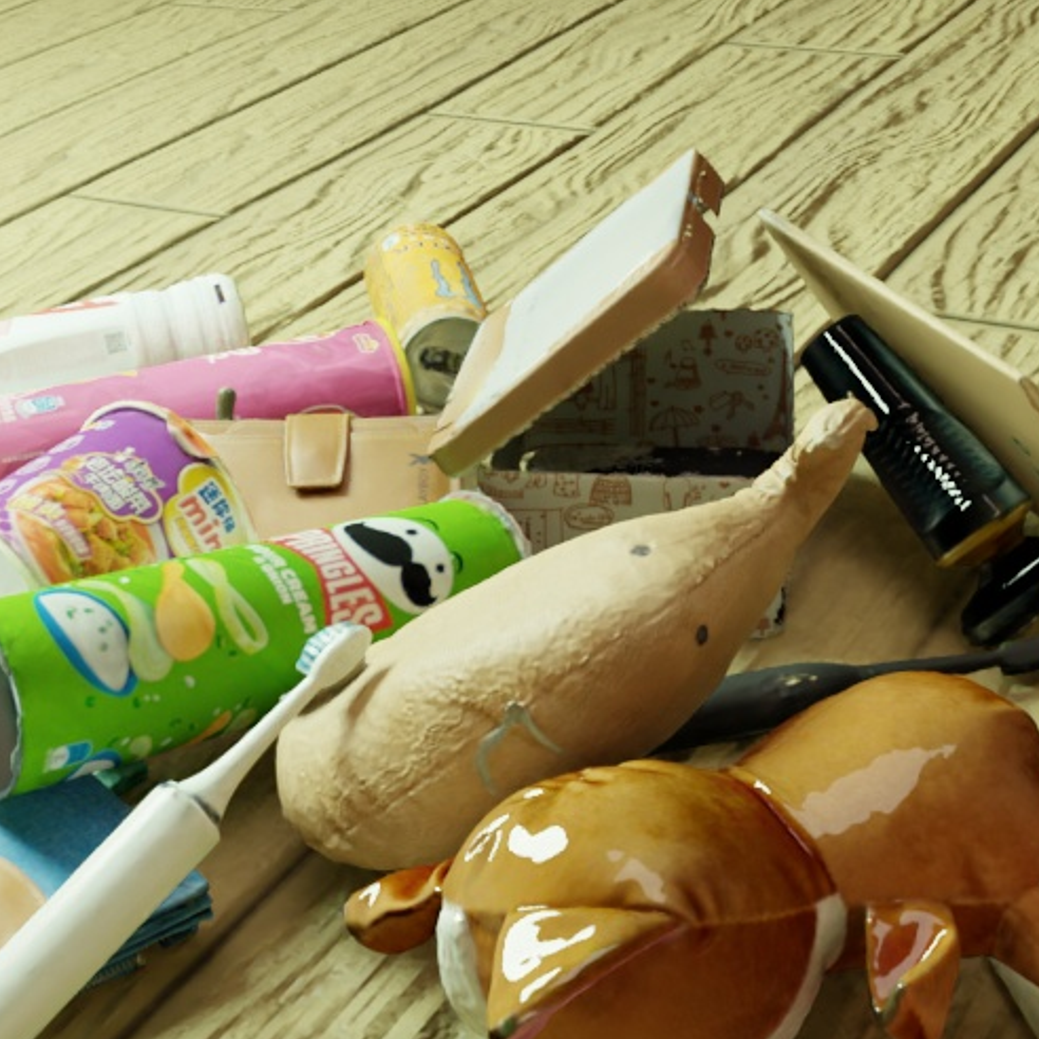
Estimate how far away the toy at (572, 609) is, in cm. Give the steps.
Endpoints: (273, 772), (852, 469)
True span ≈ 21.1 cm
Apparent span = √((852 - 273)² + (772 - 469)²) = 653 px
Focal length ≈ 1940 px
Distance from the camera = focal length · true span / apparent span = 1940 · 21.1 / 653 = 62.7 cm
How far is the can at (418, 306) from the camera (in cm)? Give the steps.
Endpoints: (374, 243), (445, 405)
True span ≈ 9.5 cm
Apparent span = √((445 - 374)² + (405 - 243)²) = 177 px
Distance from the camera = focal length · true span / apparent span = 1940 · 9.5 / 177 = 104.1 cm
